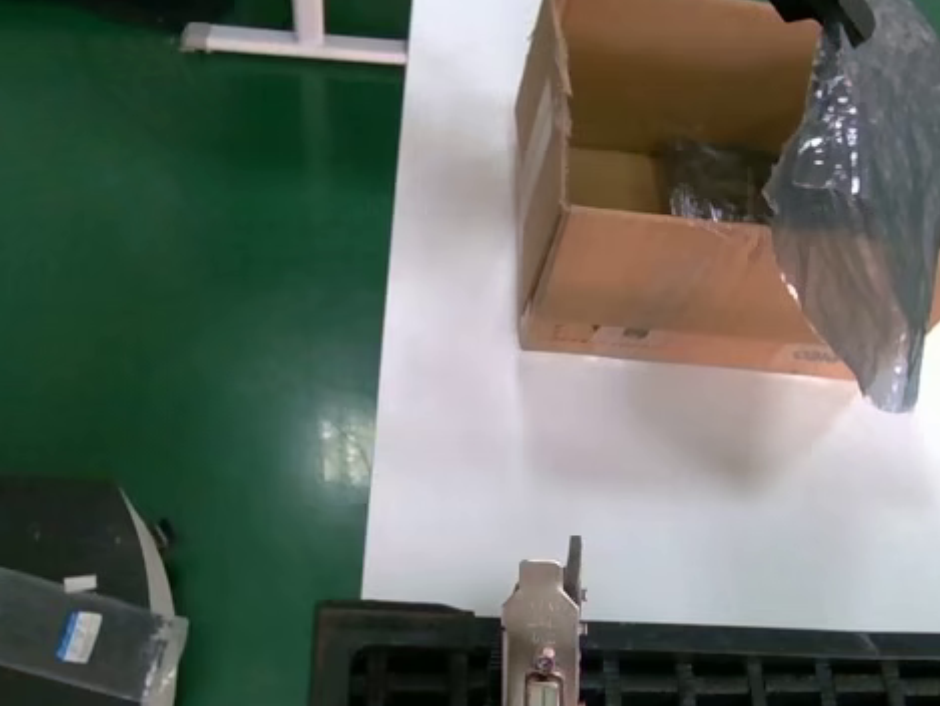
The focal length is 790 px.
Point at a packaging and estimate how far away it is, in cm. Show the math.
Location: (17, 620)
Edges: (53, 678), (77, 592)
Size in pixels = sqrt((77 - 53)**2 + (678 - 592)**2) = 89 px
Physical size ~ 9.6 cm
Depth = focal length * physical size / size in pixels = 790 * 9.6 / 89 = 85.2 cm
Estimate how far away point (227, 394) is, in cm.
132.6
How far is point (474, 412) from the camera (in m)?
0.601
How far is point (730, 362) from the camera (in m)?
0.645
